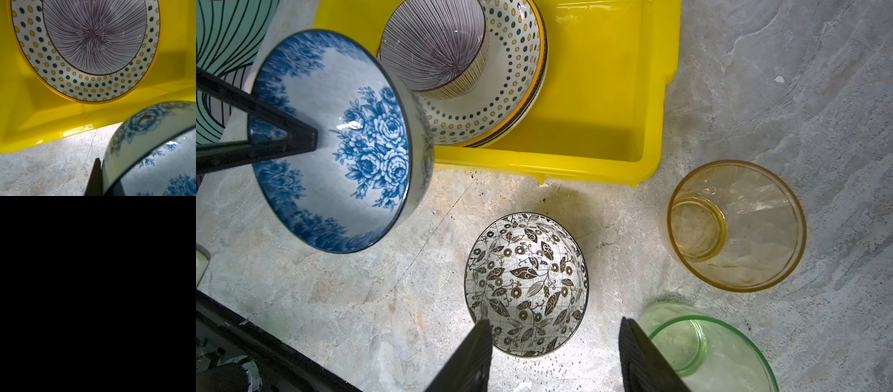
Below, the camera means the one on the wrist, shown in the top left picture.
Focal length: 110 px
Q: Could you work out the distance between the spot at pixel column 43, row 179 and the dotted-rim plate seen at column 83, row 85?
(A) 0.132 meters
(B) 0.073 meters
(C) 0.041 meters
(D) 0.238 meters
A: (D)
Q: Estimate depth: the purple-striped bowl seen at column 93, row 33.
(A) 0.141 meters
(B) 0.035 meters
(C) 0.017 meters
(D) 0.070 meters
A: (A)
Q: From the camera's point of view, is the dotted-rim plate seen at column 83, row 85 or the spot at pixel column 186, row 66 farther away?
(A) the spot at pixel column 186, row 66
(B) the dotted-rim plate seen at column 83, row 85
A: (A)
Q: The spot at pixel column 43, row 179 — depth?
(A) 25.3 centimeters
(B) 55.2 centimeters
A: (A)
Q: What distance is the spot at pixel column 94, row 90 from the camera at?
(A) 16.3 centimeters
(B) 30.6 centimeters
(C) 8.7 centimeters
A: (A)
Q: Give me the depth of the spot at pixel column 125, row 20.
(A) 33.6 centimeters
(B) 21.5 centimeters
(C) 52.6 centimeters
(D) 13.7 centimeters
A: (D)
